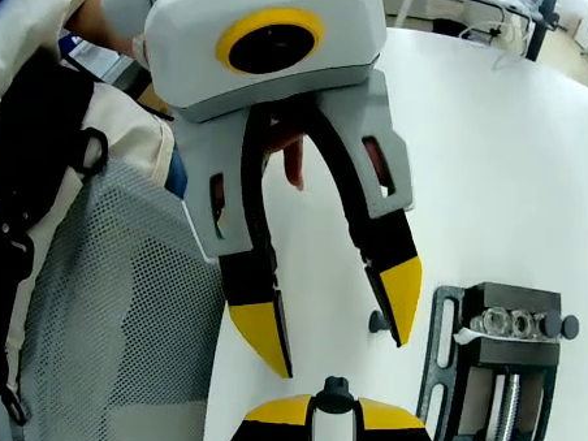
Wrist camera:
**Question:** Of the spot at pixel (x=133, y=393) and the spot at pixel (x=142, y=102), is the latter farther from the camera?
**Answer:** Yes

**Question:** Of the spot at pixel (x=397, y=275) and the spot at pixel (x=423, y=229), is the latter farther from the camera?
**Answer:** Yes

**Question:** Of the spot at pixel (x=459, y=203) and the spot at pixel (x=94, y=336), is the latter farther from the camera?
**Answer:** No

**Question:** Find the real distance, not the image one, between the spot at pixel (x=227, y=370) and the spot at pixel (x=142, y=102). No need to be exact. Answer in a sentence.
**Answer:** The distance is about 151 cm.

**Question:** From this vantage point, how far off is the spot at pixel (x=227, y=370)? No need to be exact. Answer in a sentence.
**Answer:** It's roughly 21 cm from the lens.

